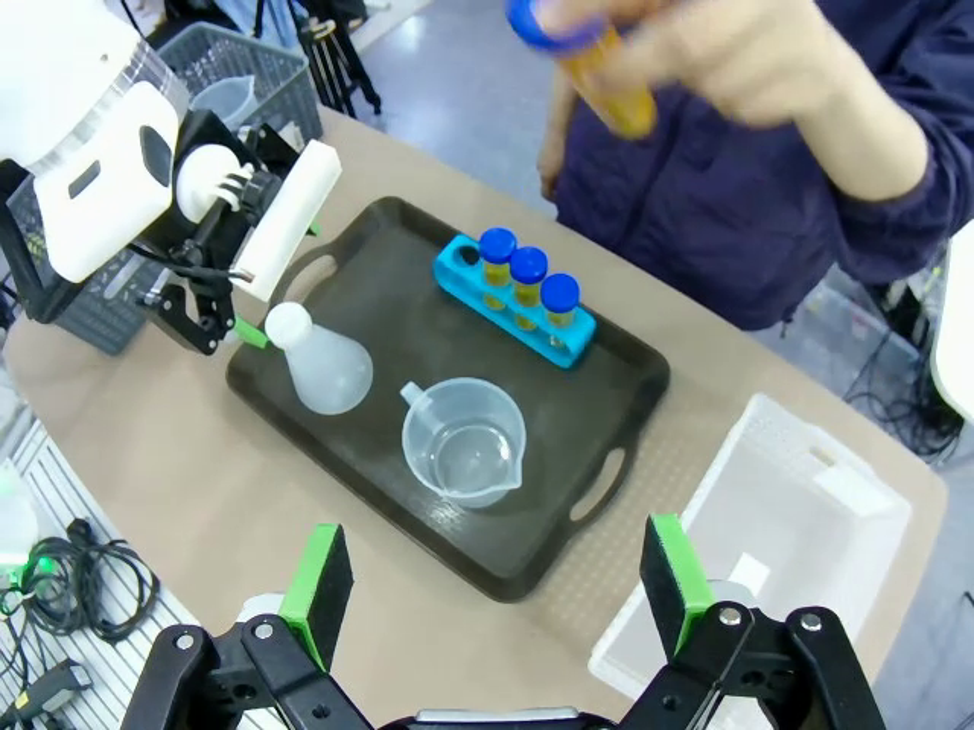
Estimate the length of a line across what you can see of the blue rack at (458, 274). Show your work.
Real span ≈ 17.1 cm
Edge pixels: (442, 251), (585, 347)
Apparent span = √((585 − 442)² + (347 − 251)²) = 172 px
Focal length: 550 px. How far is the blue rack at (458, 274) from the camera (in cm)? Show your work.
Distance = focal length × real span ÷ apparent span = 550 × 17.1 ÷ 172 = 54.7 cm
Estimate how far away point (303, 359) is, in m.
0.460
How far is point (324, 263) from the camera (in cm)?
61.6
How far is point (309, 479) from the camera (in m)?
0.534
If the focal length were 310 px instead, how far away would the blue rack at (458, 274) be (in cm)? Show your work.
Distance = focal length × real span ÷ apparent span = 310 × 17.1 ÷ 172 = 30.8 cm
